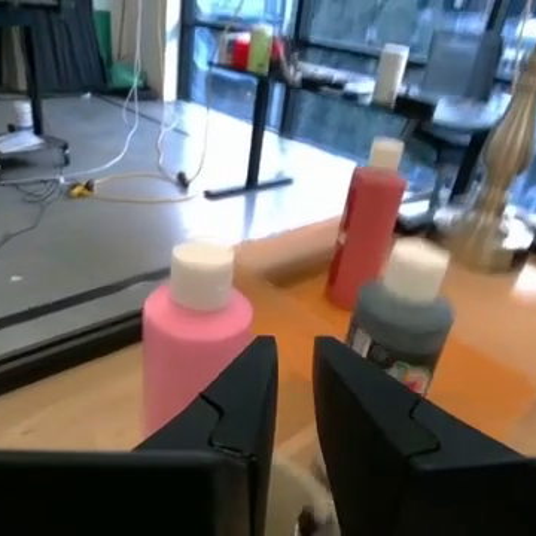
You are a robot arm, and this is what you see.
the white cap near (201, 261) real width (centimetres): 2.6
